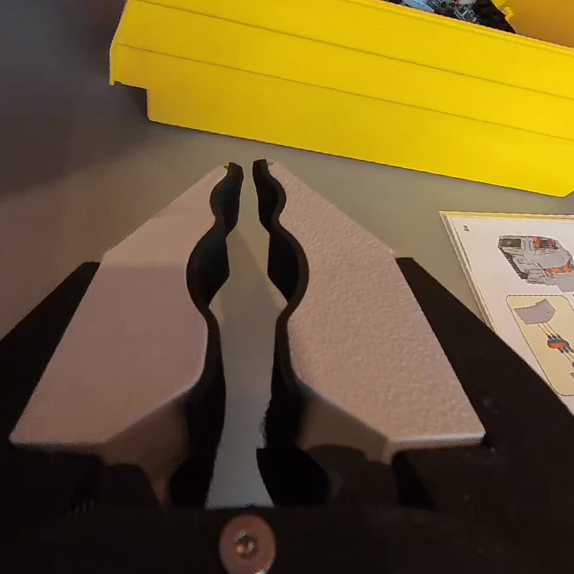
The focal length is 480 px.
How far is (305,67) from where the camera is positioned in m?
0.209

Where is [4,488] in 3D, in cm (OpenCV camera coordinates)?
(-3.5, 2.4, 6.2)

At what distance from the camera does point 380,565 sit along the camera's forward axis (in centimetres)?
5.5

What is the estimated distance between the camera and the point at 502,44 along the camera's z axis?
0.648 feet

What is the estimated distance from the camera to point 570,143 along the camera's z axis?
26.4 centimetres

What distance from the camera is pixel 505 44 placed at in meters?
0.196

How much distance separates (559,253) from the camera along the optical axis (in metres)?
0.292

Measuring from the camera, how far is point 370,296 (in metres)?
0.090

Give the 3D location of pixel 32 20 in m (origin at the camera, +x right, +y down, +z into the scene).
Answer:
(-0.150, -0.157, 0.252)

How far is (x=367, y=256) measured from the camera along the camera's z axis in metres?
0.099

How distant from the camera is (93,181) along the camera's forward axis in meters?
0.220
